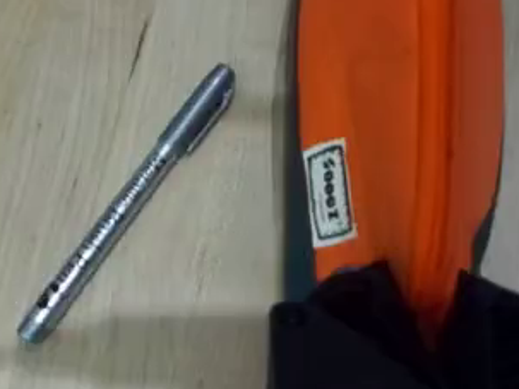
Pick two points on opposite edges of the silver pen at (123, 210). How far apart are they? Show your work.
Physical span ≈ 14.2 cm
Endpoints: (23, 340), (232, 71)
Span in pixels = √((232 − 23)² + (340 − 71)²) = 341 px
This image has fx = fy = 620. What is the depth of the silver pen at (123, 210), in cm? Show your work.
Distance = focal length × physical span ÷ span in pixels = 620 × 14.2 ÷ 341 = 25.8 cm
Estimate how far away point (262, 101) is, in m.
0.281
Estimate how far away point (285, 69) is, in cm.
28.5
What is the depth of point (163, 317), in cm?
25.5
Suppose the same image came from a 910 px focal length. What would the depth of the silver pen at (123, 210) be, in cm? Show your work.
Distance = focal length × physical span ÷ span in pixels = 910 × 14.2 ÷ 341 = 37.9 cm
